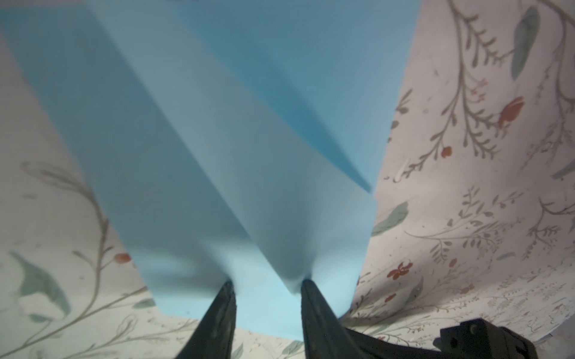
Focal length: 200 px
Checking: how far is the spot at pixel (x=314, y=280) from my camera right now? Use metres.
0.105
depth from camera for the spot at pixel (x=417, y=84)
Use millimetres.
69
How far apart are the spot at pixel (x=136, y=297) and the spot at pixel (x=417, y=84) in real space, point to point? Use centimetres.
13.2
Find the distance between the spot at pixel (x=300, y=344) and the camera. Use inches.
5.7
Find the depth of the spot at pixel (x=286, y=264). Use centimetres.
9.5
